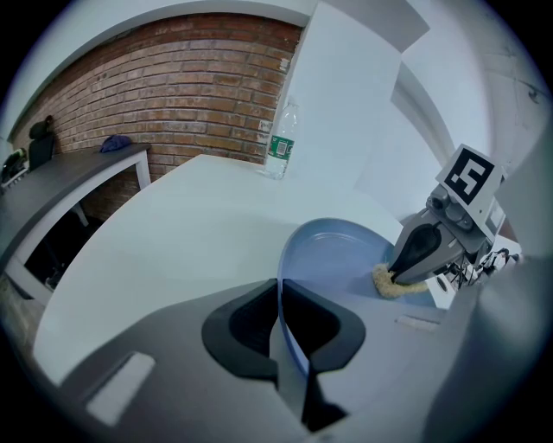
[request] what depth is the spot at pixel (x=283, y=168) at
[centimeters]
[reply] 36.1
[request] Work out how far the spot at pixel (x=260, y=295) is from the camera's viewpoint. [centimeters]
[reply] 8.0
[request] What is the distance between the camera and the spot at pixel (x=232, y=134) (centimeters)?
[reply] 53.7
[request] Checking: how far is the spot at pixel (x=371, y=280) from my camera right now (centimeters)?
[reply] 15.8
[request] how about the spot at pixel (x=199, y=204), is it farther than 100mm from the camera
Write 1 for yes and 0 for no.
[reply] 1
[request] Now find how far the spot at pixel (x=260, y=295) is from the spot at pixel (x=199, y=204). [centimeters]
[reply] 18.4
